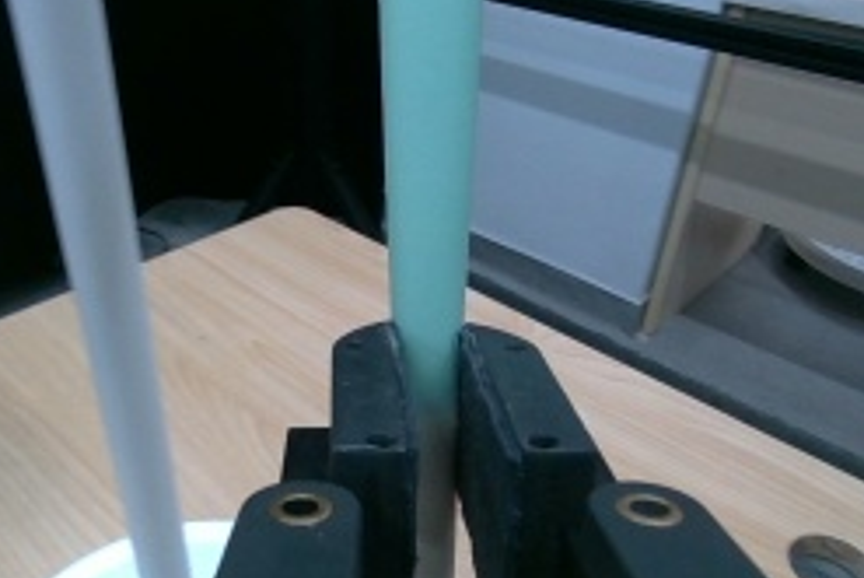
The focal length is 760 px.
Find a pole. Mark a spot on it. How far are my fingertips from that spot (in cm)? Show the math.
Where the fingertips would meet: at (422, 383), depth: about 11.2 cm
Pole: at (85, 218), depth: about 18.6 cm
Forward = object depth - fingertip depth = 18.6 - 11.2 = 7.4 cm
Right of the fingertips: about -7.6 cm
Down from the fingertips: about -3.6 cm
Distance = sqrt(forward^2 + right^2 + down^2) = sqrt(7.4^2 + (-7.6)^2 + (-3.6)^2) = 11.2 cm
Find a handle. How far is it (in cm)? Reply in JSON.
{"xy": [432, 131], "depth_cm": 8.5}
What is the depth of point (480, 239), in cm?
184.7
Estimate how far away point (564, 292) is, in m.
1.731
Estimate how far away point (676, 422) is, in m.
0.514
